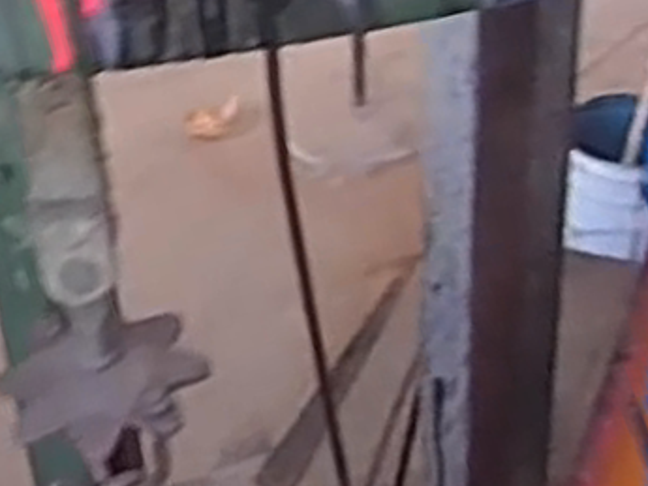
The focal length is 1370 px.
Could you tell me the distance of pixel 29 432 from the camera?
477 mm

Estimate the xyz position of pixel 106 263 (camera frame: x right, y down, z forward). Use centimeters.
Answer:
(-7.3, 0.7, 45.9)

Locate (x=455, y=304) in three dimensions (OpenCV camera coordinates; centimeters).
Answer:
(8.8, 4.1, 93.1)

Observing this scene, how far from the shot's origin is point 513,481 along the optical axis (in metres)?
1.488

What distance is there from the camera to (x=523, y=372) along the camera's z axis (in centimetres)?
137.6

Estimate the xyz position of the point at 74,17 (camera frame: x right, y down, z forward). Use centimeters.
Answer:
(-6.8, -6.2, 37.0)

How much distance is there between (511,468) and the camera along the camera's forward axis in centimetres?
147.8

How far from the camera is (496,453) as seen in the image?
1.446 meters

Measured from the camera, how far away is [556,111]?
3.802 feet

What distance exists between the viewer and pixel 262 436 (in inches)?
99.30

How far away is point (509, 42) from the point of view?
1127 mm

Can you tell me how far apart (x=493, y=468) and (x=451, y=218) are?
649mm

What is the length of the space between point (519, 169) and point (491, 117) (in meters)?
0.060

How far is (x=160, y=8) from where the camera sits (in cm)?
37.3
